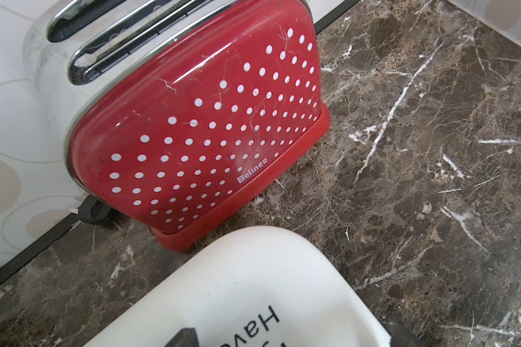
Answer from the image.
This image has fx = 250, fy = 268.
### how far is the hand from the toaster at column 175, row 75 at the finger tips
7.0 inches

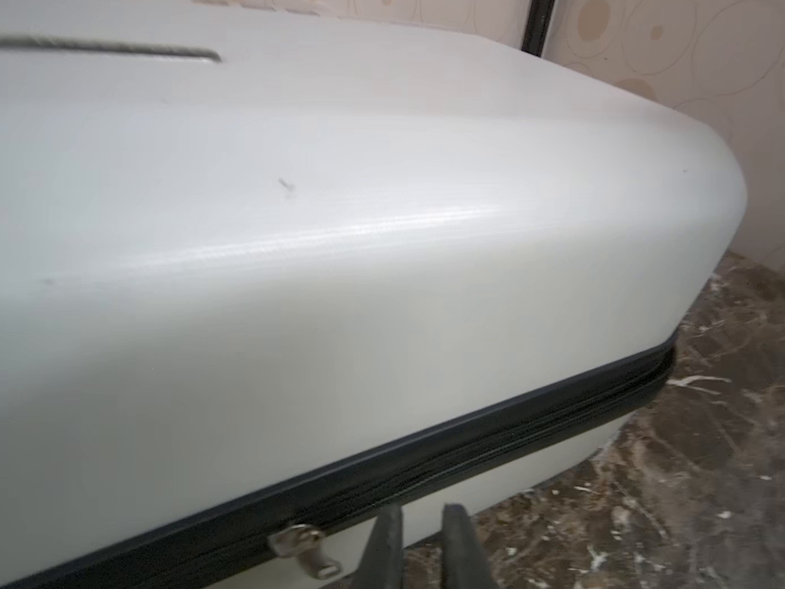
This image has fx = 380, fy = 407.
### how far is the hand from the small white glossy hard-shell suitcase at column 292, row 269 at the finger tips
2.6 inches

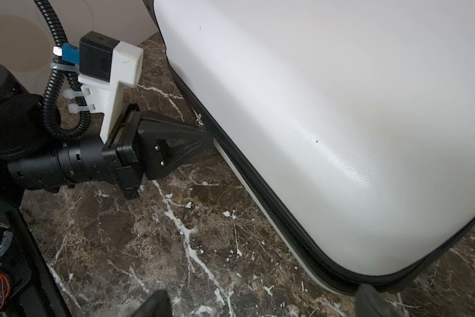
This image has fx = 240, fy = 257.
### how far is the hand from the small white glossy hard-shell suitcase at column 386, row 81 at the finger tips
5.0 inches

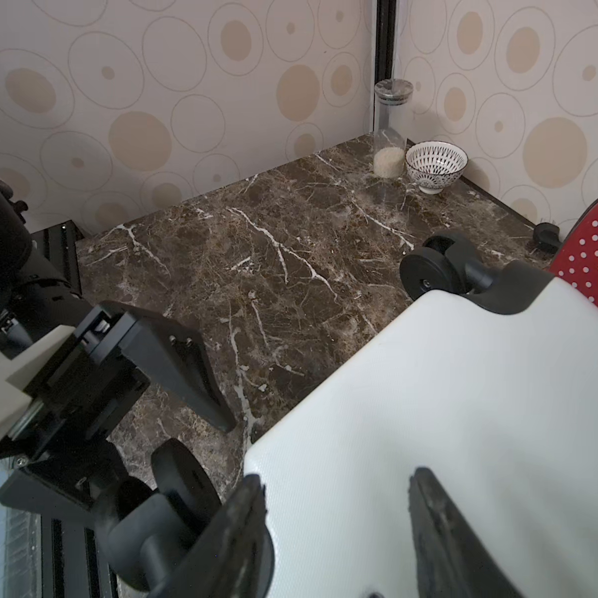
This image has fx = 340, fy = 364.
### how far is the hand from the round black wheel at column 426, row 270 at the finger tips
7.6 inches

